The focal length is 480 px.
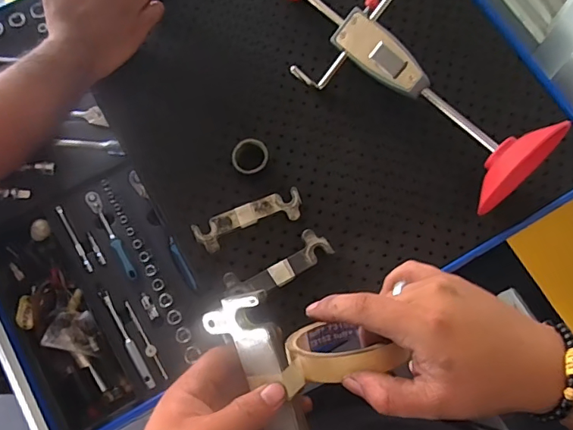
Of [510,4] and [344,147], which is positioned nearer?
[344,147]

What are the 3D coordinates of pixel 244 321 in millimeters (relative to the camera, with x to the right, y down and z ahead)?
(-28, 71, 313)

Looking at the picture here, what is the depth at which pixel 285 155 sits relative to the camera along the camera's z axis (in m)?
0.552

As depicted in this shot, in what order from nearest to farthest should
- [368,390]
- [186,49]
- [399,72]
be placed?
1. [368,390]
2. [399,72]
3. [186,49]

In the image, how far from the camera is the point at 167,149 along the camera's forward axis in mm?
555

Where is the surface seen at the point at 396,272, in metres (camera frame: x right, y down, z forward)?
(0.081, 0.044, 0.354)

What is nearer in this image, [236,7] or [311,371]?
[311,371]

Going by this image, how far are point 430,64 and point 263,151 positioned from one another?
9.11 inches

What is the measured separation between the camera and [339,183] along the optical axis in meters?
0.545

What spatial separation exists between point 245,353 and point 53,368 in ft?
1.198

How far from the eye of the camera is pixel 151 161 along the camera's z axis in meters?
0.551

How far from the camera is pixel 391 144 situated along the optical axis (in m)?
0.563

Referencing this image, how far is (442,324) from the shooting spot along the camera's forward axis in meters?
0.273

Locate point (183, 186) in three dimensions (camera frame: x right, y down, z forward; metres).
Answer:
(-0.115, -0.030, 0.542)

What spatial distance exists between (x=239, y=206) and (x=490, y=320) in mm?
310

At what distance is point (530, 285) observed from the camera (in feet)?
2.878

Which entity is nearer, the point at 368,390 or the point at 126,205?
the point at 368,390

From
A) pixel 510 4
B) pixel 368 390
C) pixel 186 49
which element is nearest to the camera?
pixel 368 390

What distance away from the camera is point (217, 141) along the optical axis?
561 millimetres

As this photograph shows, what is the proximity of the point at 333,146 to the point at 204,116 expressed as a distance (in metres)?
0.153

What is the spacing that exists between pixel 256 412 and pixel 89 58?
453 mm

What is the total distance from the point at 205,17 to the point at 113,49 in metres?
0.120

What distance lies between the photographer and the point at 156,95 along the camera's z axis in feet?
1.888
